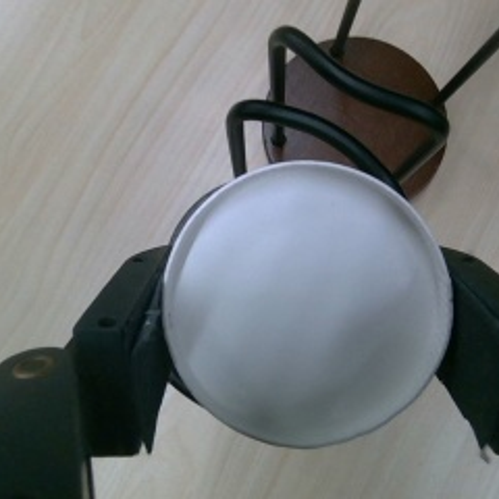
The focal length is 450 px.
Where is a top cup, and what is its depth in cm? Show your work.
Pixel: (306, 312)
Edge pixels: (163, 303), (452, 303)
Apparent size = 452 - 163 = 289 px
Actual size ≈ 5.4 cm
Distance = focal length * actual size / apparent size = 450 * 5.4 / 289 = 8.4 cm
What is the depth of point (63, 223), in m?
0.26
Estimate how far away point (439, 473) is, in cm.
24.9
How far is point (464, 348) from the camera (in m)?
0.08
